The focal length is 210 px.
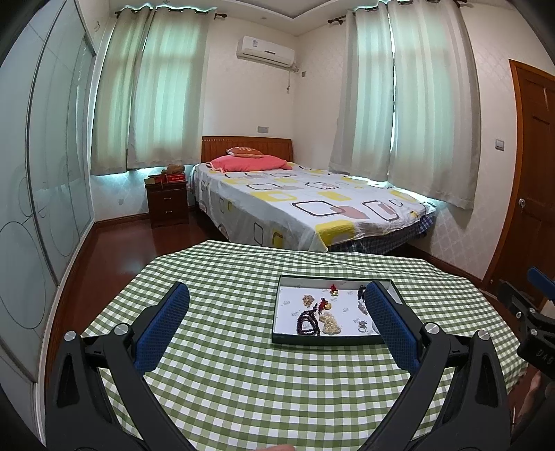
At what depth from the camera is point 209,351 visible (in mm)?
348

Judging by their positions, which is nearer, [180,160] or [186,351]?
[186,351]

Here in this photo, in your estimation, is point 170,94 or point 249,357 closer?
point 249,357

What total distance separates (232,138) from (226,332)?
2555mm

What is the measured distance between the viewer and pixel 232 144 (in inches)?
100.72

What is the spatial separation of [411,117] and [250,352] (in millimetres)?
2052

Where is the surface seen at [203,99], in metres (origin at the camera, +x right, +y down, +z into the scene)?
(-0.858, -1.446, 2.074)

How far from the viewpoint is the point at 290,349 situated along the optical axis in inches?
14.67

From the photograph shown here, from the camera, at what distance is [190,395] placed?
0.814 feet

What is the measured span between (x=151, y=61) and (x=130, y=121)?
2.452 ft

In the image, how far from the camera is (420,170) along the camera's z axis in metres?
1.509

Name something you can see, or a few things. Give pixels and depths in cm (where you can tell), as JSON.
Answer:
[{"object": "glass wardrobe", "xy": [42, 208]}, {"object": "dark nightstand", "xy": [167, 203], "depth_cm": 203.9}, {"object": "bed", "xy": [305, 205], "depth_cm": 106.9}, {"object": "green checked tablecloth", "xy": [243, 382], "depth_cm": 29.4}, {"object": "shallow dark tray", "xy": [328, 340], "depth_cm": 36.7}]

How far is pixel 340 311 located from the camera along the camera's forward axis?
0.479 metres

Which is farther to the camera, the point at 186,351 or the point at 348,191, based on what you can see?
the point at 348,191

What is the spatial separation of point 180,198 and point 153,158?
0.596 m

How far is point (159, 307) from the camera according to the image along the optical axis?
0.269 ft

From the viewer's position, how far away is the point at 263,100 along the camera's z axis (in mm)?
2636

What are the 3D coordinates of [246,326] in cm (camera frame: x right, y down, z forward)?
(-6.7, 22.3, 42.2)
